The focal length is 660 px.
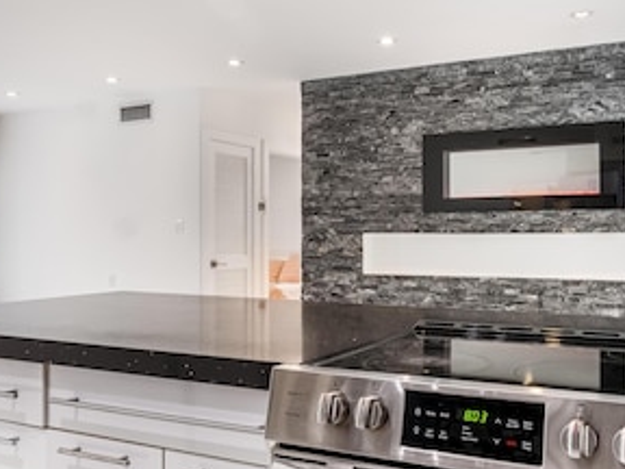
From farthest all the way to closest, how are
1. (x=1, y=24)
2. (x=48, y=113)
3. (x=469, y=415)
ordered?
1. (x=48, y=113)
2. (x=1, y=24)
3. (x=469, y=415)

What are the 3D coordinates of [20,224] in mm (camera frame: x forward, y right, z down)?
(7503, -2962, -82)

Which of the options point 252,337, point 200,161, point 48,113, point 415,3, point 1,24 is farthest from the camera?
point 48,113

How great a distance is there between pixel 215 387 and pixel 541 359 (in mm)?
661

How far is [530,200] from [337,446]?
375cm

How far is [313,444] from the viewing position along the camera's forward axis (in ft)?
3.73

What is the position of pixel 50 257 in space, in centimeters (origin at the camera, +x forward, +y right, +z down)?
(720, -257, 25)

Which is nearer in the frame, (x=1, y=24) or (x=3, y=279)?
(x=1, y=24)

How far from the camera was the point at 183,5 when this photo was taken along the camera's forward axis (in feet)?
13.0

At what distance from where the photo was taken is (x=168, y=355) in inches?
55.9

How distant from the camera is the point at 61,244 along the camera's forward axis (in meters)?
7.11

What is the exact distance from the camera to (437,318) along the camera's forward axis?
1876mm

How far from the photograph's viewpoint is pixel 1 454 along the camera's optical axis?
5.80ft

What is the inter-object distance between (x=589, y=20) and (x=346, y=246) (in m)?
2.51

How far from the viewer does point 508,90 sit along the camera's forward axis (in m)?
4.62

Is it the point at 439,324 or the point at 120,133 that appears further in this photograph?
the point at 120,133

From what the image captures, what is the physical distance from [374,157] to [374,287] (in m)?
1.03

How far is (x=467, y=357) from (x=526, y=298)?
11.3ft

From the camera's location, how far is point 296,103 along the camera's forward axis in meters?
6.81

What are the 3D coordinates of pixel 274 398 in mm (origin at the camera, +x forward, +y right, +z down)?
(1201, -62, 295)

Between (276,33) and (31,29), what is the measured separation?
1525 millimetres

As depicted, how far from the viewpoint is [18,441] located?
1729 millimetres

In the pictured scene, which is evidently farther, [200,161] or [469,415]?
[200,161]
